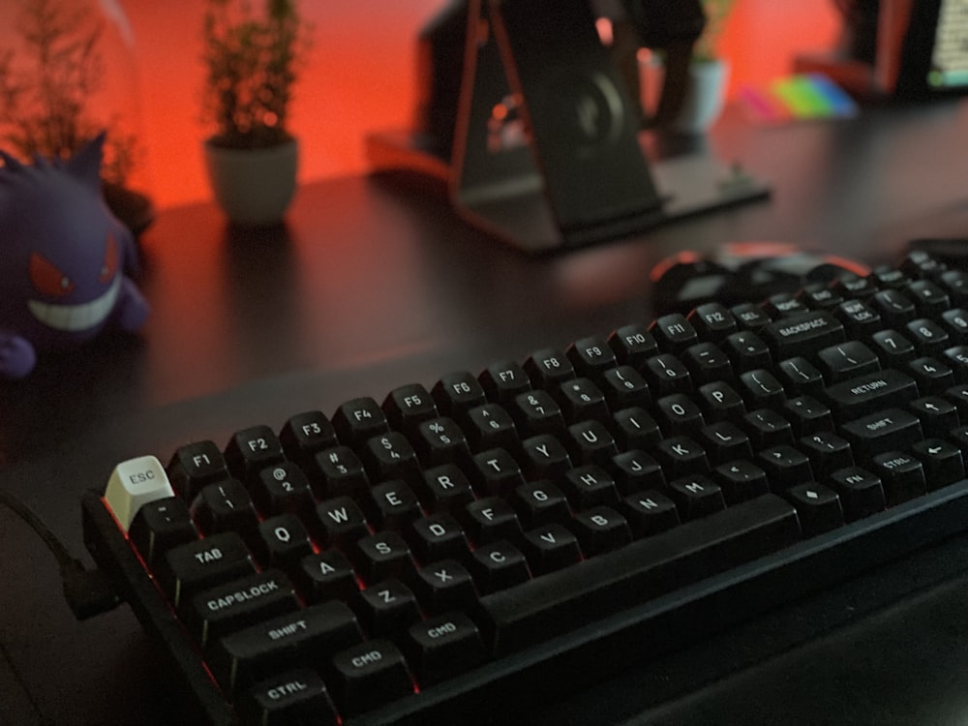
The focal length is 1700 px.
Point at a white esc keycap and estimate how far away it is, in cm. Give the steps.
Position in the image: (136, 487)
Edge pixels: (112, 511), (160, 463)
Size in pixels = √((160 - 112)² + (511 - 463)²) = 68 px
Physical size ≈ 2.0 cm
Depth = focal length × physical size / size in pixels = 1700 × 2.0 / 68 = 50.0 cm
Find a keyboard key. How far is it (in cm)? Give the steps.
Position in the image: (284, 645)
Edge pixels: (212, 668), (355, 620)
Size in pixels = √((355 - 212)² + (668 - 620)²) = 151 px
Physical size ≈ 4.1 cm
Depth = focal length × physical size / size in pixels = 1700 × 4.1 / 151 = 46.2 cm
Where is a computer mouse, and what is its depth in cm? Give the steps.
Position in the image: (742, 275)
Edge pixels: (653, 285), (868, 267)
Size in pixels = √((868 - 653)² + (285 - 267)²) = 216 px
Physical size ≈ 8.9 cm
Depth = focal length × physical size / size in pixels = 1700 × 8.9 / 216 = 70.0 cm
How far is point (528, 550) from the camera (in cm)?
49.9
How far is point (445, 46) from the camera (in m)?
0.855
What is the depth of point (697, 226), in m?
0.798
